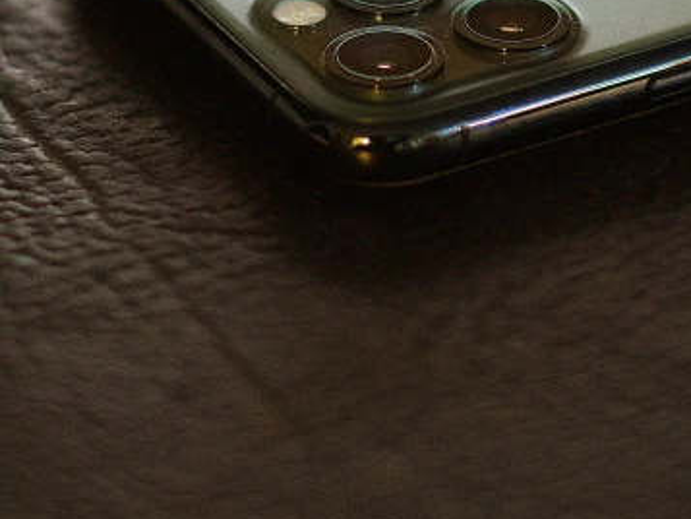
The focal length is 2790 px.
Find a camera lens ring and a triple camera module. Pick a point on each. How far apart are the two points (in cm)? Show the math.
Camera lens ring: pixel (517, 35), depth ≈ 31.0 cm
Triple camera module: pixel (419, 18), depth ≈ 31.6 cm
Offset across the image ≈ 1.1 cm
Depth offset = 31.6 − 31.0 = 0.6 cm
Distance = √(offset across the image² + depth offset²) = √(1.1² + 0.6²) = 1.3 cm
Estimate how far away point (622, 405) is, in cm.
28.0
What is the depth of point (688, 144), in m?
0.316
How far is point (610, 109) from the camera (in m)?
0.309
